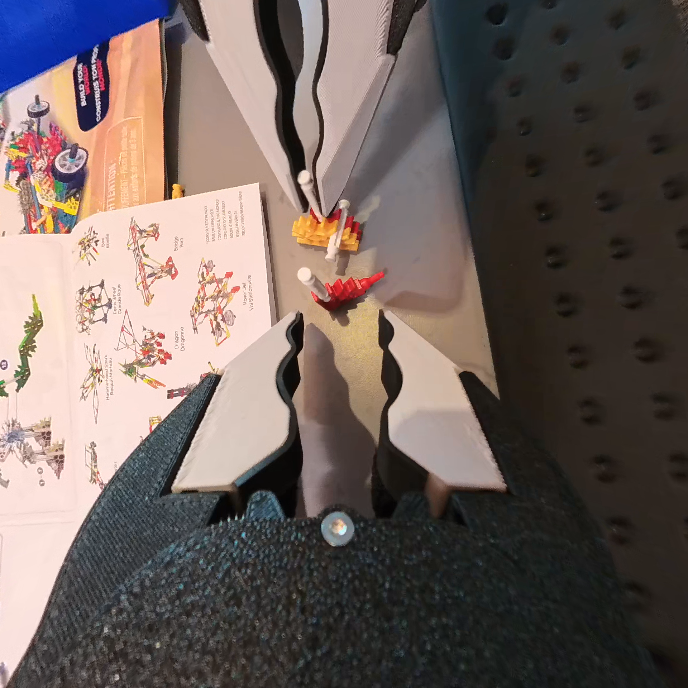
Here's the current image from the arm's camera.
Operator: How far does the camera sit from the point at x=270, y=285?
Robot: 17.1 cm
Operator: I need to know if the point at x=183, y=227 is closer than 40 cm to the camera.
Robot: Yes
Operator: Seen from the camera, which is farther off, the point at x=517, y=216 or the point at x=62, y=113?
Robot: The point at x=62, y=113
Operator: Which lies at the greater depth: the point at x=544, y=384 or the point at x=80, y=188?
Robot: The point at x=80, y=188
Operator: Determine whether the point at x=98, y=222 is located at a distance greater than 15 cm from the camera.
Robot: Yes
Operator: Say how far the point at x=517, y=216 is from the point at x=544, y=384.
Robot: 7.7 cm
